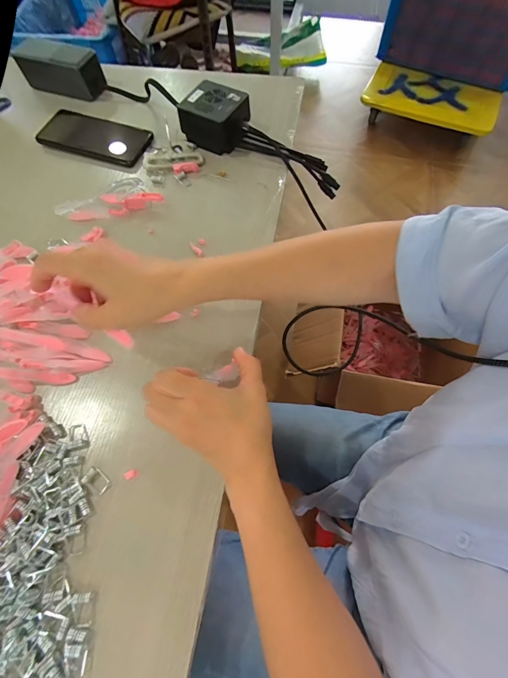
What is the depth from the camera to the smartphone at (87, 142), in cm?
47.6
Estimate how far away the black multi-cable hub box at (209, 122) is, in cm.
44.8
